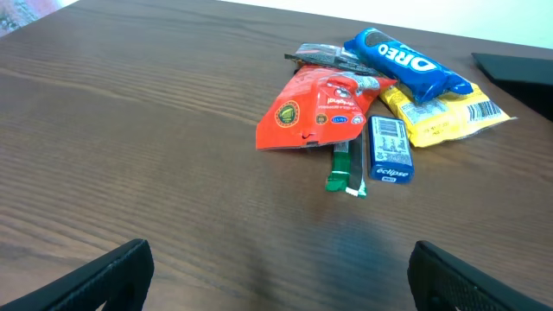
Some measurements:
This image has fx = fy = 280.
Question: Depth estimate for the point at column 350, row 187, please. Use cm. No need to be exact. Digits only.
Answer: 26

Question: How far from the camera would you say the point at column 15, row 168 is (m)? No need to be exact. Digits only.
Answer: 0.27

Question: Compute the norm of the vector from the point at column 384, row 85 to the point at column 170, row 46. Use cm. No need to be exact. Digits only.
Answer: 33

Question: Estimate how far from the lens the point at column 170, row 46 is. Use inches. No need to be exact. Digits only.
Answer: 17

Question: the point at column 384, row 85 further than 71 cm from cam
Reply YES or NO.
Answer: NO

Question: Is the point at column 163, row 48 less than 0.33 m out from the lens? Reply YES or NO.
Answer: NO

